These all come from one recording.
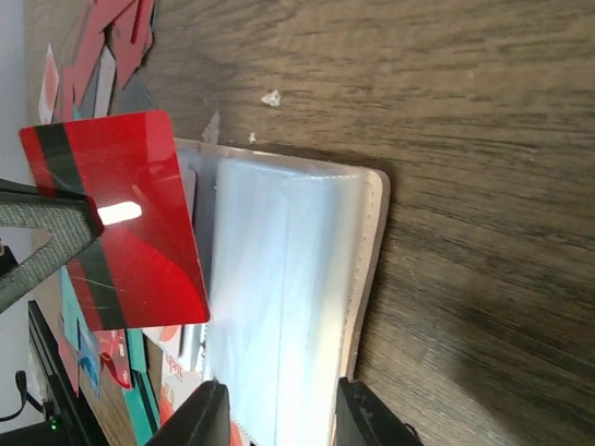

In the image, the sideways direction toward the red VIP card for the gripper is left.
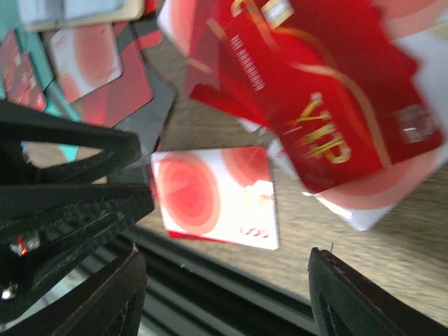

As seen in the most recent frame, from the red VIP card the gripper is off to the left.
